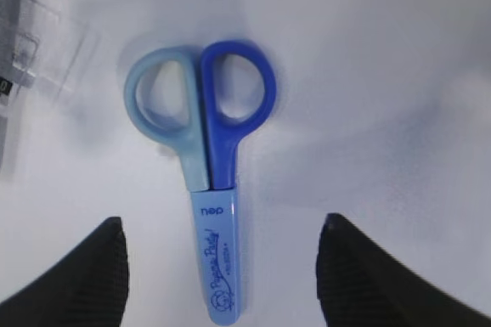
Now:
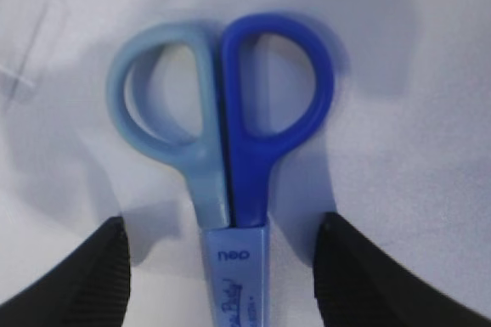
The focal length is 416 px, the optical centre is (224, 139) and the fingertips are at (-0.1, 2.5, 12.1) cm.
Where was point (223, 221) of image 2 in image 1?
[204, 186]
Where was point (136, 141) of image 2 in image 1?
[144, 128]
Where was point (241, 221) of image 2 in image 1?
[217, 185]
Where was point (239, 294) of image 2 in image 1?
[216, 241]
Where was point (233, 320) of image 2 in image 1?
[213, 262]
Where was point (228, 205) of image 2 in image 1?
[207, 174]
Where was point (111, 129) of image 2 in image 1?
[127, 120]
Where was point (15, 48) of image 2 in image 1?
[61, 66]
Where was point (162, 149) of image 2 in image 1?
[162, 134]
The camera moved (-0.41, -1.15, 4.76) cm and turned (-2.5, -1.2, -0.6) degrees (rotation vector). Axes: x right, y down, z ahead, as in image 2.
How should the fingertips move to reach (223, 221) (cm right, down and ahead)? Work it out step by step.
In image 1: (204, 186)
Lens distortion: small
Without the rotation = (204, 186) rotated by (2.5, 1.2, 0.6) degrees = (212, 168)
Disparity in y = 168 - 221 = -53 px
Pixels from centre = 168 - 139 = 29 px
Depth = (focal length × move down - pixels from centre × move ahead) / disparity = (416 × (-1.15) - 29 × 4.76) / (-53) = (-478.4 - 138.04) / (-53) = -616.44 / (-53) = 11.6 cm
Right of the camera = (x - centre x) × depth / focal length = (223 - 224) × 11.6 / 416 = 0.0 cm
Down from the camera = (y - centre y) × depth / focal length = (221 - 139) × 11.6 / 416 = 2.3 cm
From the fingertips = (right, down, depth) - fingertips = (0.0, 2.3, 11.6) - (-0.1, 2.5, 12.1) = (0.1, -0.2, -0.5) cm
If I closed now, would that point be between the fingertips? yes
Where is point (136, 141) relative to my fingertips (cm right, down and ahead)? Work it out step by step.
In image 1: (144, 128)
Lens distortion: small
Without the rotation = (144, 128) rotated by (2.5, 1.2, 0.6) degrees = (153, 109)
Disparity in y = 109 - 141 = -32 px
Pixels from centre = 109 - 139 = -30 px
Depth = (focal length × move down - pixels from centre × move ahead) / disparity = (416 × (-1.15) - (-30) × 4.76) / (-32) = (-478.4 - (-142.8)) / (-32) = -335.6 / (-32) = 10.5 cm
Right of the camera = (x - centre x) × depth / focal length = (136 - 224) × 10.5 / 416 = -2.2 cm
Down from the camera = (y - centre y) × depth / focal length = (141 - 139) × 10.5 / 416 = 0.1 cm
From the fingertips = (right, down, depth) - fingertips = (-2.2, 0.1, 10.5) - (-0.1, 2.5, 12.1) = (-2.1, -2.4, -1.6) cm
If I closed now, would that point be between the fingertips? no
